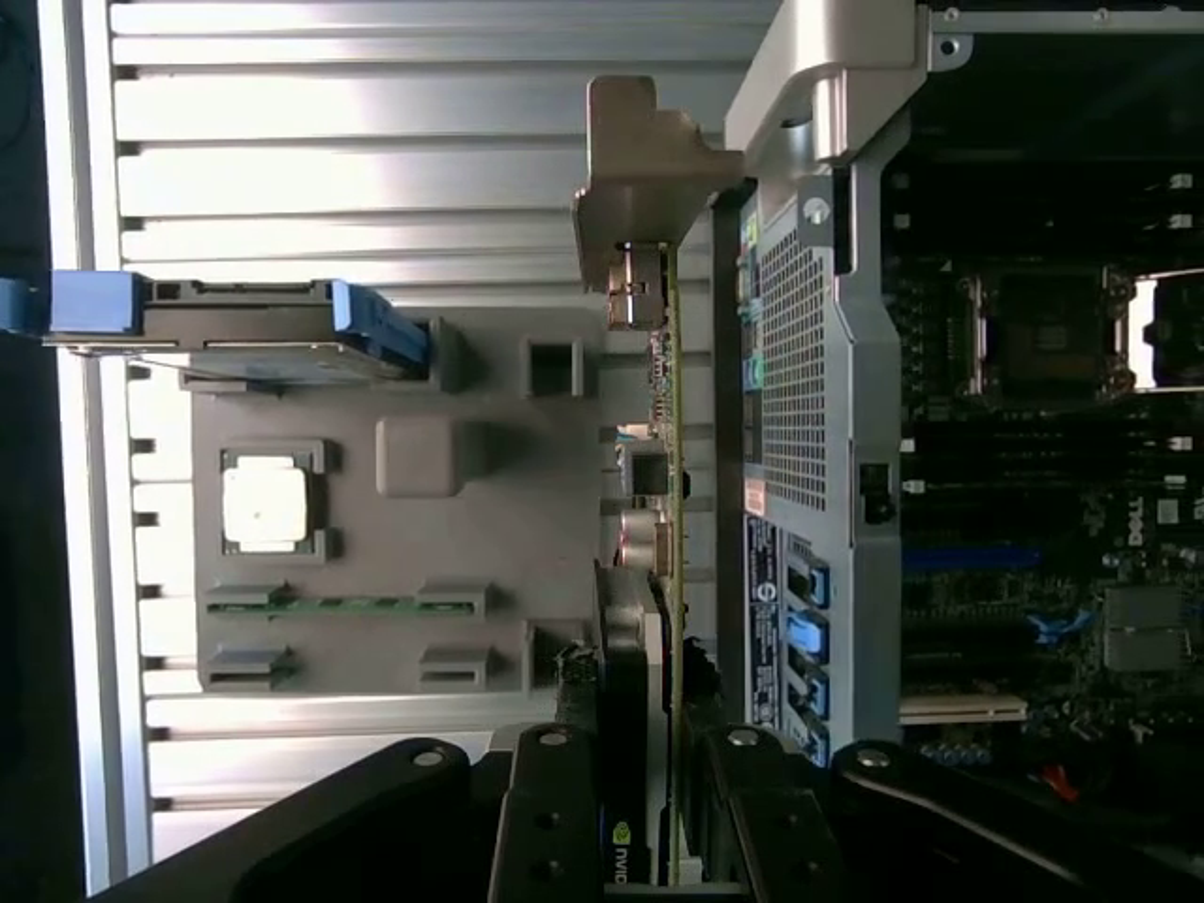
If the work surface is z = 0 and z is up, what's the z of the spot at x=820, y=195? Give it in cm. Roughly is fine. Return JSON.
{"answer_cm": 14}
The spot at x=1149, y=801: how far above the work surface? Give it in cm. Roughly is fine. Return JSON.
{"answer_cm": 4}
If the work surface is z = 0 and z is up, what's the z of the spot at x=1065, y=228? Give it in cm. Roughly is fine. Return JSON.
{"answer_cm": 0}
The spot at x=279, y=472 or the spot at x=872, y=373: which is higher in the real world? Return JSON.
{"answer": "spot at x=872, y=373"}
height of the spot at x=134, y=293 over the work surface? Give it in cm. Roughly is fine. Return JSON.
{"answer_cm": 16}
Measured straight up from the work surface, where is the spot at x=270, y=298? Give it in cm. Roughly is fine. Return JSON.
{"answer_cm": 15}
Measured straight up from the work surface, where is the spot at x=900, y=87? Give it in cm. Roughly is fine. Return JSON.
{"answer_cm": 15}
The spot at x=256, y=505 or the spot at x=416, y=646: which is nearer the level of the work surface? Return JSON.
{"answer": "spot at x=416, y=646"}
